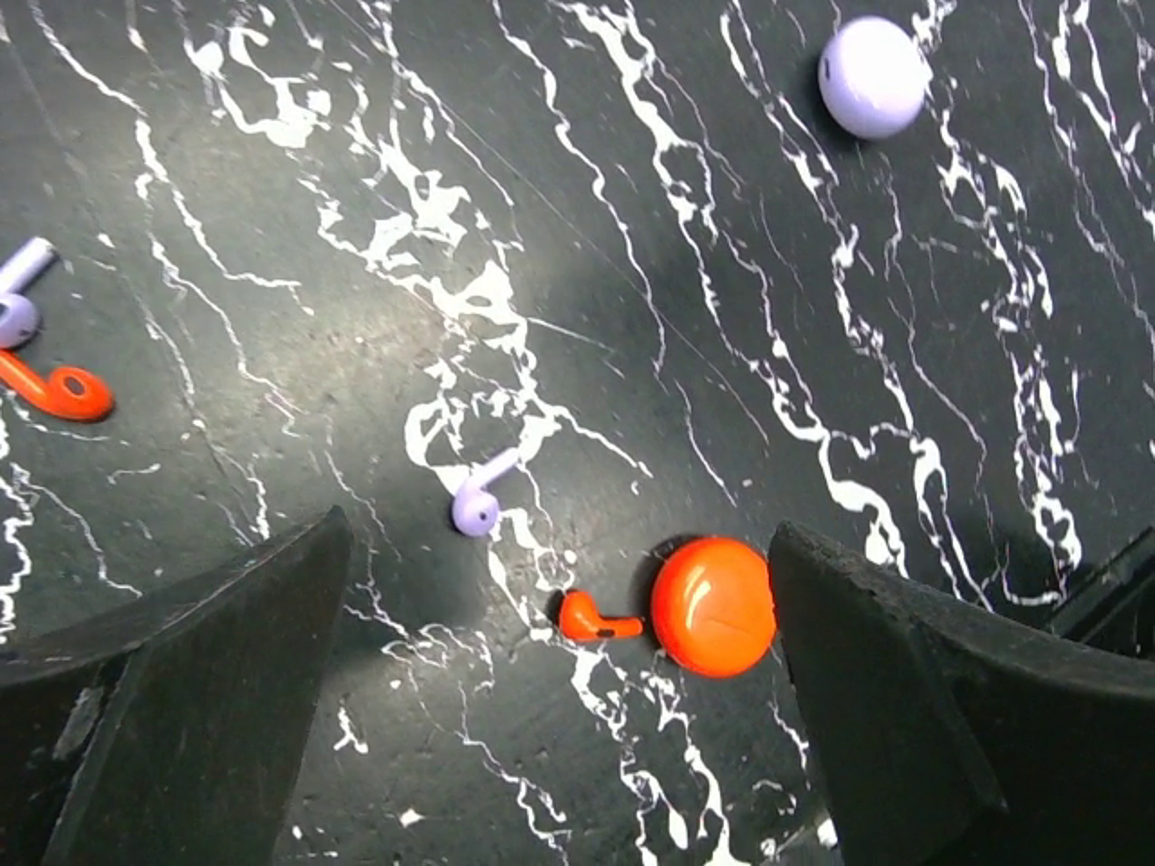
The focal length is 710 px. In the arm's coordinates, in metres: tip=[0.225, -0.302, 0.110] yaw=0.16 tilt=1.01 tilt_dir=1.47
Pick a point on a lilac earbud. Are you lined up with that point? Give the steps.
Lilac earbud: pixel (475, 506)
Going straight down, the gripper lands at: (455, 517)
Error right in the image ≈ 0.006 m
Error up in the image ≈ 0.004 m
Image right, in the arm's axes = (cos(yaw), sin(yaw)) = (cos(0.16), sin(0.16)) = (0.987, 0.159)
Image up, in the arm's axes = (-sin(yaw), cos(yaw)) = (-0.159, 0.987)
Move = error right × image right + error up × image up = 0.006 × (0.987, 0.159) + 0.004 × (-0.159, 0.987) = (0.005, 0.005) m
New position = tip + move = (0.225, -0.302) + (0.005, 0.005) = (0.230, -0.297) m
Distance to move = √(0.005² + 0.005²) = 0.007 m
Lined up (within 0.02 m)? 0.007 < 0.02, so yes
